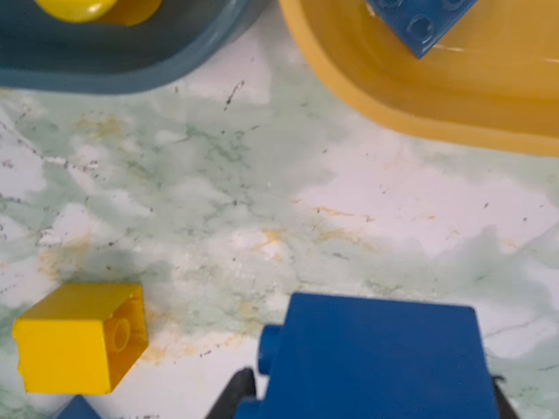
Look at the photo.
Checking: how far is the spot at (174,247) from my camera right now?
Answer: 0.228 meters
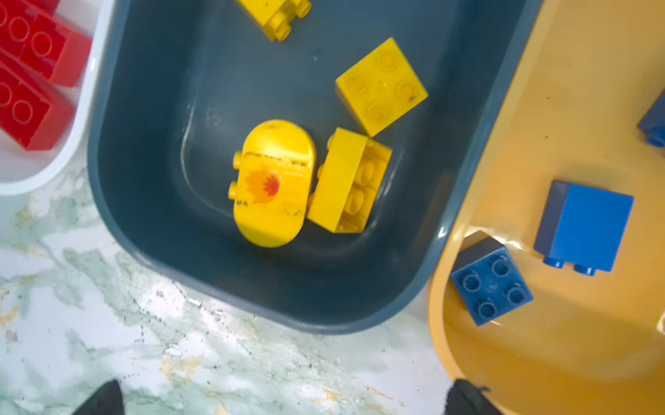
Checking: how far is the spot at (137,51) from my camera right now?
Answer: 0.161 meters
